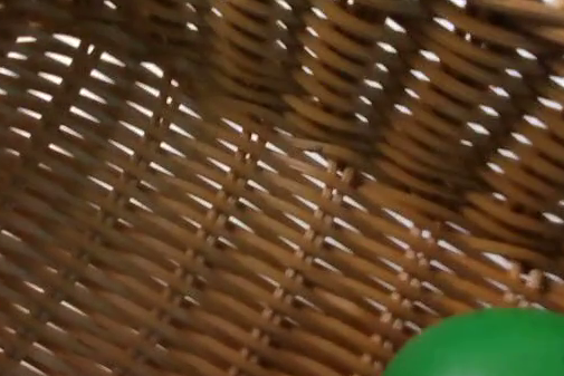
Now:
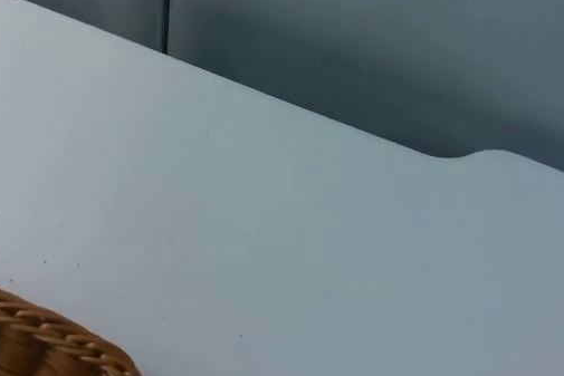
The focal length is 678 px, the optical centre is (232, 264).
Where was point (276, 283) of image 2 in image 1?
out of view
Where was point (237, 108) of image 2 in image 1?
out of view
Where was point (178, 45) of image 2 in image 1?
out of view
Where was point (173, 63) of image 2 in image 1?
out of view
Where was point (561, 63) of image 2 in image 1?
out of view
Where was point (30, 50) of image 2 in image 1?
out of view
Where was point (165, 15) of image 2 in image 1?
out of view
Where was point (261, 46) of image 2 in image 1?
out of view
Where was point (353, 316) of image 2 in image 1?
out of view
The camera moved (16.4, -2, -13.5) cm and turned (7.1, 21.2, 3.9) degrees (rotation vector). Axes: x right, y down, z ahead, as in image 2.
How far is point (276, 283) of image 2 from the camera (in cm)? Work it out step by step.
In image 1: out of view, so can't triangulate
Depth by eye ≈ 43.1 cm
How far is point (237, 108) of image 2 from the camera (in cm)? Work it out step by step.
In image 1: out of view, so can't triangulate
Depth by eye ≈ 48.4 cm
